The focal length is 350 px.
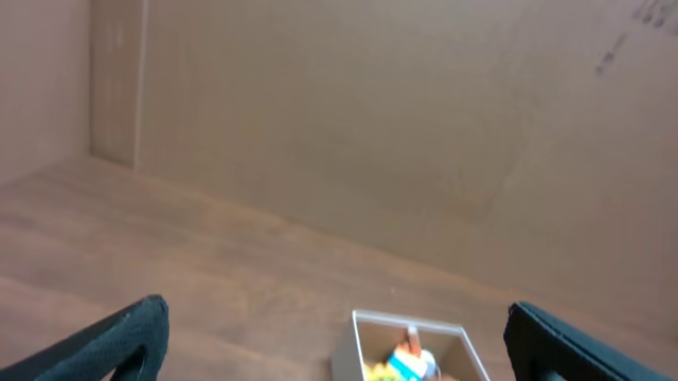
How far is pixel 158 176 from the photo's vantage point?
0.794 metres

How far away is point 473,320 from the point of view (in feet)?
2.369

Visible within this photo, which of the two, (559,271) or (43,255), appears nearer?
(43,255)

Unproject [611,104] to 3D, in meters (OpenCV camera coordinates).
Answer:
(0.539, -0.174, 0.676)

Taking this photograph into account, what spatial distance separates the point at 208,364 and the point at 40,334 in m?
0.203

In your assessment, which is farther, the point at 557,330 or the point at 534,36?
the point at 534,36

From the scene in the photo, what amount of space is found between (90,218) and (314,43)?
0.519m

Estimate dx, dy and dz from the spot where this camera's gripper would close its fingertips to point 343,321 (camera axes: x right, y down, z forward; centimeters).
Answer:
(0.7, 19.4, 50.8)

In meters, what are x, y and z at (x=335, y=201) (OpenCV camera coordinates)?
(-0.011, 0.023, 0.802)

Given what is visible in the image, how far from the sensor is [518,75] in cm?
66.2

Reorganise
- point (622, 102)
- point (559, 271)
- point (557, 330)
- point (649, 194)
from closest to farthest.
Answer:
point (557, 330) < point (622, 102) < point (649, 194) < point (559, 271)

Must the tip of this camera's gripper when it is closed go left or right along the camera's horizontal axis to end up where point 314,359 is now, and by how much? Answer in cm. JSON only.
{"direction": "left", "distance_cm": 3.8}

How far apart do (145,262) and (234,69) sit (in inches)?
15.57

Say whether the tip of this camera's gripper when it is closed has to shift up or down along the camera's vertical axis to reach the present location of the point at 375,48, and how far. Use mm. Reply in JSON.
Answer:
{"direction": "up", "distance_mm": 307}

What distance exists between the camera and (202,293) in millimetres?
553

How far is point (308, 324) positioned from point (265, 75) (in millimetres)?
476

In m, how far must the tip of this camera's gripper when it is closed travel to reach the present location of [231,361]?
0.450

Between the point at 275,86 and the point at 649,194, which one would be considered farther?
the point at 649,194

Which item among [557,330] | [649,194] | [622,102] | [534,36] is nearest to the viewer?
[557,330]

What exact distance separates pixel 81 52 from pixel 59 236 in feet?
1.192

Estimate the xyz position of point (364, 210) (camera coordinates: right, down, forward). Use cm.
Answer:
(5.8, 4.3, 80.8)

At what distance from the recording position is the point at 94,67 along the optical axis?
2.273 ft

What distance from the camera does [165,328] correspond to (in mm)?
95

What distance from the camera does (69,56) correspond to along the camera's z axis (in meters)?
0.640

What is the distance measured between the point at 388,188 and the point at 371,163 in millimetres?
73

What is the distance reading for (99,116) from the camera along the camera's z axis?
739 millimetres

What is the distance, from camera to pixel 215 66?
0.680 m
